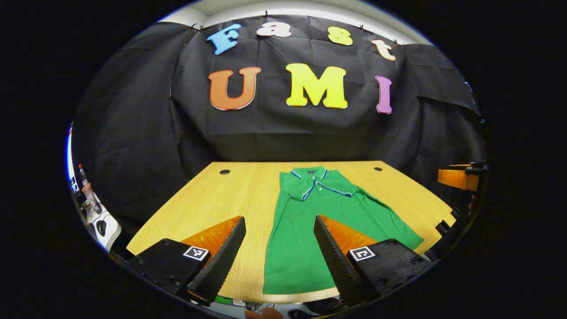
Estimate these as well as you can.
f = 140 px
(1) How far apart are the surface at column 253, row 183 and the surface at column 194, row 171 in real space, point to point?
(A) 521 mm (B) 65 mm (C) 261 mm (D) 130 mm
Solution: (A)
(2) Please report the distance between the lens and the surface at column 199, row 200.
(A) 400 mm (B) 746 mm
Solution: (A)
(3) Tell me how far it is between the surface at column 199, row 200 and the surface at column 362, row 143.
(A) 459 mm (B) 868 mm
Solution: (B)
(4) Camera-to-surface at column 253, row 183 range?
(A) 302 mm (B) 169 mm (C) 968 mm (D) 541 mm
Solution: (D)
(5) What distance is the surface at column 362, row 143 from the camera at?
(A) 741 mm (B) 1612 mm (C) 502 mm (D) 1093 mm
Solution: (A)
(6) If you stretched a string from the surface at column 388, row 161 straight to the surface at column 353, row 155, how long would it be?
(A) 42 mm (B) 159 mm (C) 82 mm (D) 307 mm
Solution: (D)
